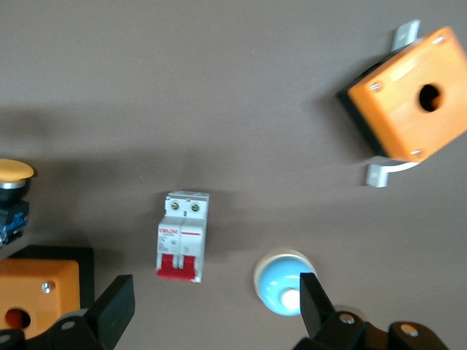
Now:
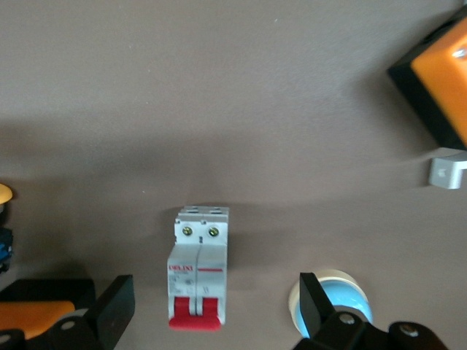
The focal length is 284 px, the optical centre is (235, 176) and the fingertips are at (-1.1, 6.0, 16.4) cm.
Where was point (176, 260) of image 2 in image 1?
[165, 225]
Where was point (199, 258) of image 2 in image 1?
[183, 225]
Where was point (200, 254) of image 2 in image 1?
[184, 223]
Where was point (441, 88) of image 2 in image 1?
[368, 112]
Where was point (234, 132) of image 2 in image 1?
[217, 133]
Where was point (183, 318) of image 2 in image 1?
[168, 270]
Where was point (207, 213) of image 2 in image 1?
[191, 194]
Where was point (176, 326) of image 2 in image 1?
[162, 275]
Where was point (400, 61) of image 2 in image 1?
[345, 88]
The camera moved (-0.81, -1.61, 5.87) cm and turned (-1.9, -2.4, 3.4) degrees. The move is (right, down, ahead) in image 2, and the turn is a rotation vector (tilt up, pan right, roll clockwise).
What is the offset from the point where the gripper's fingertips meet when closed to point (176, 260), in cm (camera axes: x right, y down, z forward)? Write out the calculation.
Same point in image 1: (165, 225)
Lens distortion: small
With the camera's turn undone = (165, 225) rotated by (1.9, 2.4, -3.4) degrees = (181, 219)
Parallax in y = 219 - 260 = -41 px
Pixels from centre = 219 - 176 = 43 px
Depth = (focal length × move down - pixels from centre × move ahead) / parallax = (284 × (-1.61) - 43 × 5.87) / (-41) = (-457.24 - 252.41) / (-41) = -709.65 / (-41) = 17.3 cm
Right of the camera = (x - centre x) × depth / focal length = (176 - 235) × 17.3 / 284 = -3.6 cm
Down from the camera = (y - centre y) × depth / focal length = (260 - 176) × 17.3 / 284 = 5.1 cm
Offset = (right, down, depth) - fingertips = (-3.6, 5.1, 17.3) - (-1.1, 6.0, 16.4) = (-2.5, -0.9, 0.9) cm
If I closed now, would that point be between the fingertips? maybe
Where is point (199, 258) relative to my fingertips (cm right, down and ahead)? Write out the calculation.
Same point in image 1: (183, 225)
Lens distortion: small
With the camera's turn undone = (183, 225) rotated by (1.9, 2.4, -3.4) degrees = (198, 218)
Parallax in y = 218 - 258 = -40 px
Pixels from centre = 218 - 176 = 42 px
Depth = (focal length × move down - pixels from centre × move ahead) / parallax = (284 × (-1.61) - 42 × 5.87) / (-40) = (-457.24 - 246.54) / (-40) = -703.78 / (-40) = 17.6 cm
Right of the camera = (x - centre x) × depth / focal length = (199 - 235) × 17.6 / 284 = -2.2 cm
Down from the camera = (y - centre y) × depth / focal length = (258 - 176) × 17.6 / 284 = 5.1 cm
Offset = (right, down, depth) - fingertips = (-2.2, 5.1, 17.6) - (-1.1, 6.0, 16.4) = (-1.1, -0.9, 1.2) cm
If I closed now, would that point be between the fingertips? maybe
